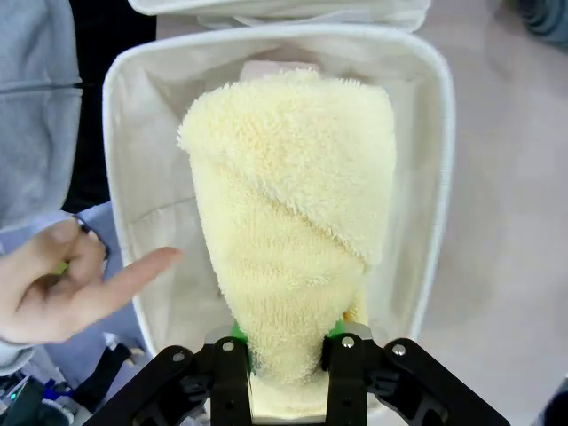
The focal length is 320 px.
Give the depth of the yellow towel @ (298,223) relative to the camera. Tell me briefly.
The distance from the camera to the yellow towel @ (298,223) is 0.09 m.
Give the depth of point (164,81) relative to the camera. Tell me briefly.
The distance from the camera to point (164,81) is 0.23 m.
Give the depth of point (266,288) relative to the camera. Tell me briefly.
The distance from the camera to point (266,288) is 0.10 m.
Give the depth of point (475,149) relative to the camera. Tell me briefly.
The distance from the camera to point (475,149) is 0.26 m.
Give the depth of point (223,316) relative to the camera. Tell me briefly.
The distance from the camera to point (223,316) is 0.35 m.
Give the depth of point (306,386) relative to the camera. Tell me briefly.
The distance from the camera to point (306,386) is 0.12 m.
